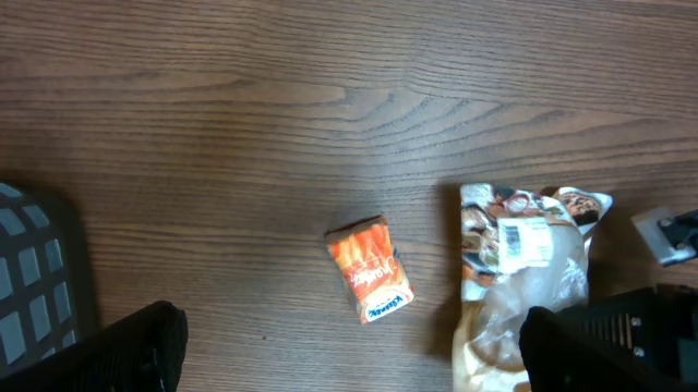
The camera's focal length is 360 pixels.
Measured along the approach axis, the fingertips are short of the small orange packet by 16 cm.
